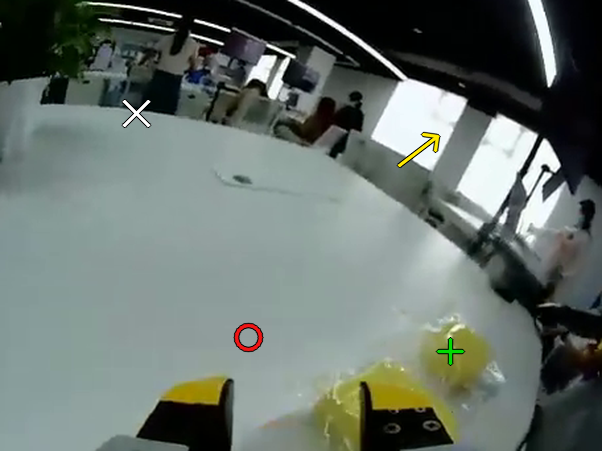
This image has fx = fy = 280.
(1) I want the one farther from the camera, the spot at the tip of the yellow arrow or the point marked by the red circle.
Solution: The spot at the tip of the yellow arrow.
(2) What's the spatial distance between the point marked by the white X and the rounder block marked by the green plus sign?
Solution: Approx. 93 cm.
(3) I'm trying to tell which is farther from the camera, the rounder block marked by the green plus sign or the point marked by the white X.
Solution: The point marked by the white X.
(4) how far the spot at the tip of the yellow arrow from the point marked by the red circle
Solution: Approx. 535 cm.
